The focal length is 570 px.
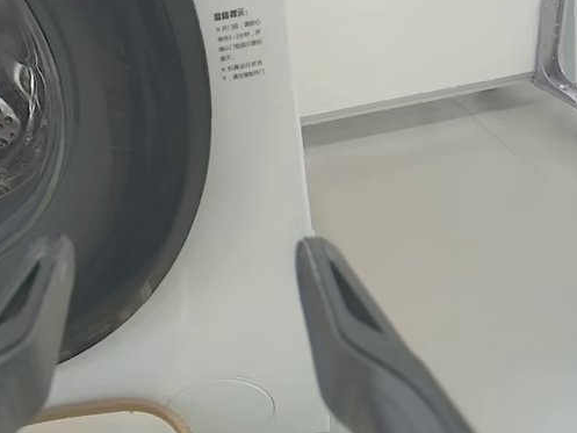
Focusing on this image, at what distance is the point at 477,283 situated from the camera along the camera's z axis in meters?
0.808

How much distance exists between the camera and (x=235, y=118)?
38.4 centimetres

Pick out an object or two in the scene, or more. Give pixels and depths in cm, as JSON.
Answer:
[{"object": "door", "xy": [139, 87], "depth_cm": 32.4}]

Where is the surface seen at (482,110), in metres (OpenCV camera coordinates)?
(0.366, -0.207, 1.203)

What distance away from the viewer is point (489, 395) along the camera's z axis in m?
0.670

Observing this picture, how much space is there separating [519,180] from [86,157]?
2.634 ft

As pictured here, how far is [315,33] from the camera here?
99.4 cm

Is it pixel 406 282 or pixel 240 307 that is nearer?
pixel 240 307

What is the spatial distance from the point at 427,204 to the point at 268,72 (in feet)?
2.082

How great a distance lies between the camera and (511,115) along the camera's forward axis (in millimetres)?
1175

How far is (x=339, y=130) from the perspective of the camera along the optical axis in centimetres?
120.1

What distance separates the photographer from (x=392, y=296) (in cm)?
79.8

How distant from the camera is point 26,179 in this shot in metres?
0.390

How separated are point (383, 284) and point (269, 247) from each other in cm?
39.8

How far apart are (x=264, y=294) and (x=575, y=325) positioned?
0.438m

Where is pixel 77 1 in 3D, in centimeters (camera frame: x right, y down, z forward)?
(-11.6, -12.1, 29.8)
